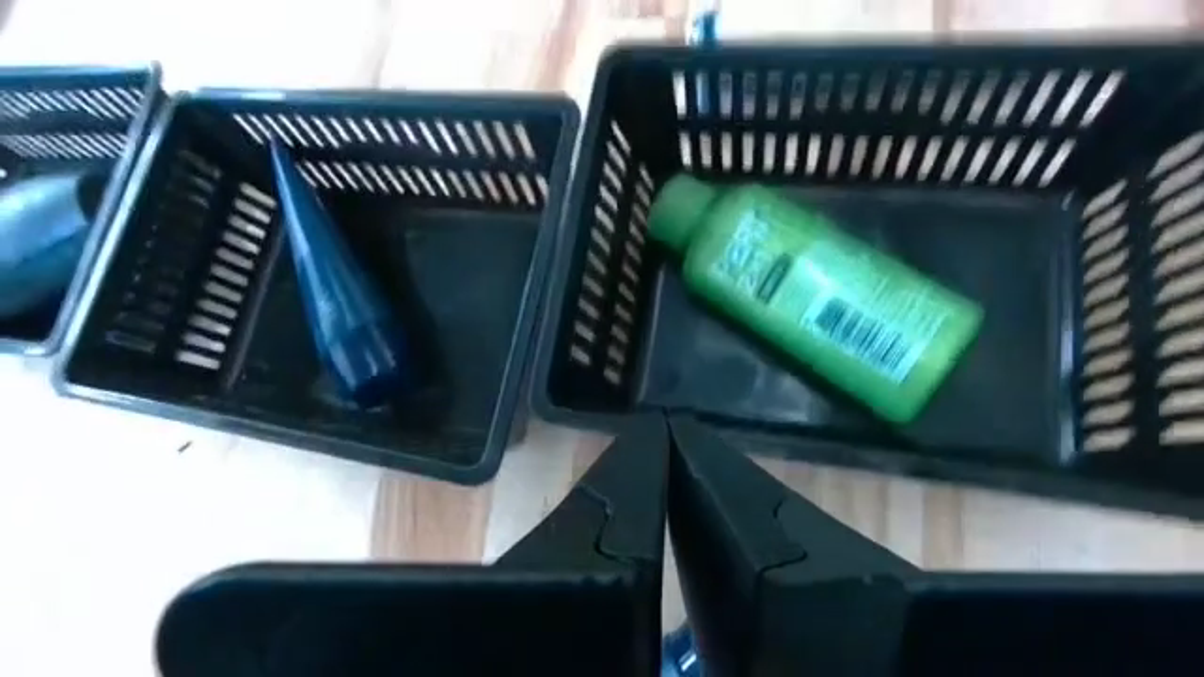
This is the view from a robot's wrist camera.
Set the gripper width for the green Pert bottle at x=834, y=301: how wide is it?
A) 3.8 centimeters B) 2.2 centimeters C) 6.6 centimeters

A

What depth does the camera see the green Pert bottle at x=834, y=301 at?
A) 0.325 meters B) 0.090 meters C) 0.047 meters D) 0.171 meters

D

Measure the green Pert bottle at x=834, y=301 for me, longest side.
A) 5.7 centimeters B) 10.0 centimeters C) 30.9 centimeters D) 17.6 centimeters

B

